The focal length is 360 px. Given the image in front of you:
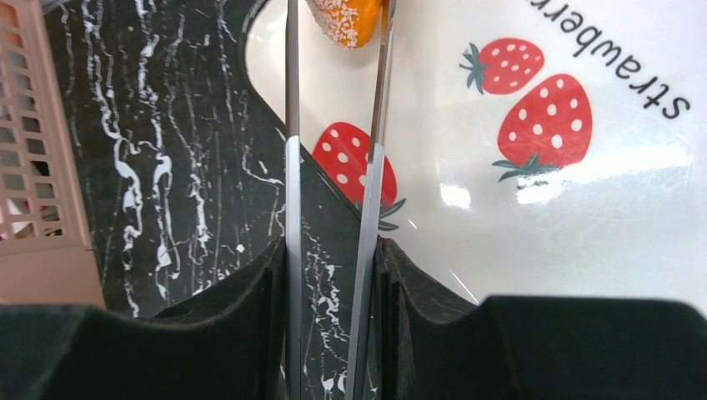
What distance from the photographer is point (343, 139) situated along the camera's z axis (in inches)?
9.43

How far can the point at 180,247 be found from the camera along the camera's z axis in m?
0.298

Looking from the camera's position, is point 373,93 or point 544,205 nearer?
point 544,205

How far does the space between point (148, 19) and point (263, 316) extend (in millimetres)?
322

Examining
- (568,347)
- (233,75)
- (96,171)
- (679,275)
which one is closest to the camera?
(568,347)

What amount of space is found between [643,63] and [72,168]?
0.444 metres

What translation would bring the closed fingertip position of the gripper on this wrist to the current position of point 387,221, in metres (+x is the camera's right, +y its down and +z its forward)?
(0.029, -0.006, 0.079)

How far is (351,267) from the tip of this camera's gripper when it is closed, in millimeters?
99

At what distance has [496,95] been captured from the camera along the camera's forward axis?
208 millimetres

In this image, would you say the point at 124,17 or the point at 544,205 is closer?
the point at 544,205

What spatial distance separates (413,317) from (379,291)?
0.049 meters

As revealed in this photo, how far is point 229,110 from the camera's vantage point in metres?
0.277

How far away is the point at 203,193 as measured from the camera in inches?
11.34

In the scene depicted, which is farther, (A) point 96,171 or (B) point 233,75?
(A) point 96,171

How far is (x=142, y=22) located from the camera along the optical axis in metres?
0.308

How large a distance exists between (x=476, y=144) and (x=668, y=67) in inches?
3.84

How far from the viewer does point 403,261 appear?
0.113 metres

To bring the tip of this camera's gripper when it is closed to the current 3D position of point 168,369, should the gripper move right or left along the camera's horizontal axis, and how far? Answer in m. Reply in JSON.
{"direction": "left", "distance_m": 0.017}

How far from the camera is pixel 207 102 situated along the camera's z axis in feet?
0.935

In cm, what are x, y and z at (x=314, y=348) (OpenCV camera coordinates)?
(-2.8, 10.3, 25.6)

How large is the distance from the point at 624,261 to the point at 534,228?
4.6 centimetres

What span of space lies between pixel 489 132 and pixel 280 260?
15.1 centimetres

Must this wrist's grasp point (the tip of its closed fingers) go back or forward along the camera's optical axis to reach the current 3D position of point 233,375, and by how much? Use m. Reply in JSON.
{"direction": "back", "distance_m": 0.083}

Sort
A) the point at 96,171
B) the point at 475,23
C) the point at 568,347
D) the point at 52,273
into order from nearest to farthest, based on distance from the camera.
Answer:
the point at 568,347
the point at 475,23
the point at 52,273
the point at 96,171

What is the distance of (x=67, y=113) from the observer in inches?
13.54

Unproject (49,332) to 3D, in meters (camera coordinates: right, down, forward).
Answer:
(-0.027, 0.012, 0.032)

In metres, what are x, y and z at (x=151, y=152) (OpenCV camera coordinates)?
(-0.173, -0.044, 0.307)
